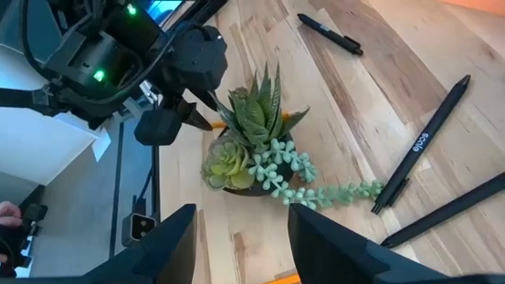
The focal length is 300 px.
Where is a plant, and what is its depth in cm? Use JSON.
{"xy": [224, 170], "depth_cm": 31.3}
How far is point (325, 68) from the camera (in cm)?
37.1
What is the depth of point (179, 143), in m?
0.525
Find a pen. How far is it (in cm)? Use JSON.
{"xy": [396, 184], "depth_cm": 26.0}
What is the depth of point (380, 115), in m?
0.301
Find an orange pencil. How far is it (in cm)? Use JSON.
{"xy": [290, 279], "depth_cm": 29.8}
